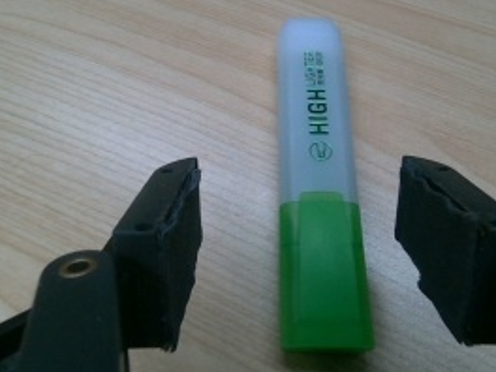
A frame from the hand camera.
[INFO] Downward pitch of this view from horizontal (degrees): 63°
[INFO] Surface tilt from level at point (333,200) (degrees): 4°
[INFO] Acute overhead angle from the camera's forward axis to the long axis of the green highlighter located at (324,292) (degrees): 5°
